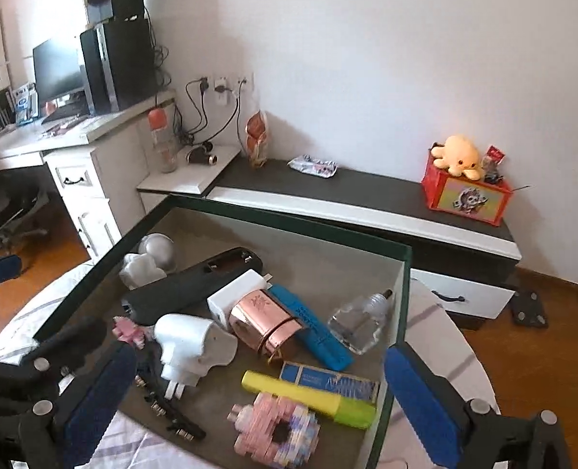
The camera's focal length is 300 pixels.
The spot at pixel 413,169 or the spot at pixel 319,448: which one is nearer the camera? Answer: The spot at pixel 319,448.
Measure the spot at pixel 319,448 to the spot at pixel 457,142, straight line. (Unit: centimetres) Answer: 102.8 centimeters.
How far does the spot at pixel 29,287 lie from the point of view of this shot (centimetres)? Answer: 112.8 centimeters.
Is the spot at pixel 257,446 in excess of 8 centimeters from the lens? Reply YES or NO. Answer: YES.
